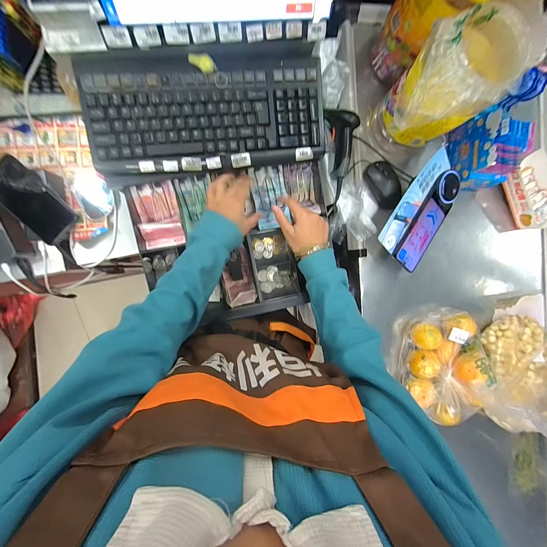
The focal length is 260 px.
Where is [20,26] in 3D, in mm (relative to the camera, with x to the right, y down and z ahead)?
(-429, -418, 447)

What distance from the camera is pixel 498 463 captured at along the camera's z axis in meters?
0.68

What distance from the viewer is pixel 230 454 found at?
204mm

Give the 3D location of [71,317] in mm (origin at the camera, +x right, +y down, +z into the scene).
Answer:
(-982, 213, 1280)

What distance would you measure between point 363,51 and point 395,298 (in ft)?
1.96

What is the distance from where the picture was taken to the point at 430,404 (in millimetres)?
581

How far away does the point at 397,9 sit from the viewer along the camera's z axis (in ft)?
1.65

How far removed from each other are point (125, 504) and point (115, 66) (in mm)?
535

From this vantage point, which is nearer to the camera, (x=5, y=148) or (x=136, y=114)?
(x=136, y=114)

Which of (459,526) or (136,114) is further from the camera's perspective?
(136,114)

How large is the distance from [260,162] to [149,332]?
0.34 metres

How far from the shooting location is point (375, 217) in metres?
0.62

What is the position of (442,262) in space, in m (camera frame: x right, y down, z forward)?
(0.416, -0.026, 0.648)

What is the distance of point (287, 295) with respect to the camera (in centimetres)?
53.9

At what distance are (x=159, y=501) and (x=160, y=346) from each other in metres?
0.20

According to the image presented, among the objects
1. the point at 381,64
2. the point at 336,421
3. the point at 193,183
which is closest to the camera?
the point at 336,421

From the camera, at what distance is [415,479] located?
0.726 feet

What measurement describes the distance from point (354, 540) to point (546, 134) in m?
0.96

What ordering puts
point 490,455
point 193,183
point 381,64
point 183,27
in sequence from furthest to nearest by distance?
1. point 490,455
2. point 381,64
3. point 193,183
4. point 183,27

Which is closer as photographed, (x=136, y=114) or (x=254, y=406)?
(x=254, y=406)

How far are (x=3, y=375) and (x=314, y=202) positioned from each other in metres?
1.51

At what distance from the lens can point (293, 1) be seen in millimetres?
367

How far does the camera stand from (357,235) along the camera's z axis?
23.47 inches
